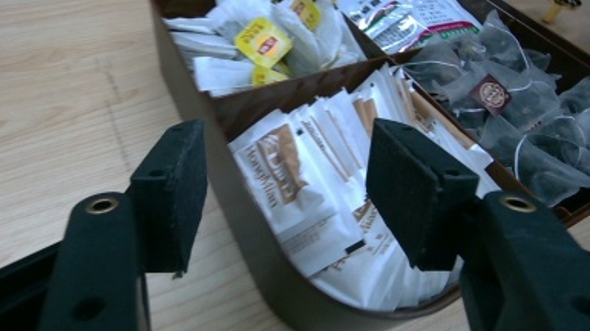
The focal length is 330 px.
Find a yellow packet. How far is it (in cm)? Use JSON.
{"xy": [264, 42], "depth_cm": 21.6}
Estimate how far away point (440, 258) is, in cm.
7.8
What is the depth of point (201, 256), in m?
0.173
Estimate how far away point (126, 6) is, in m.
0.301
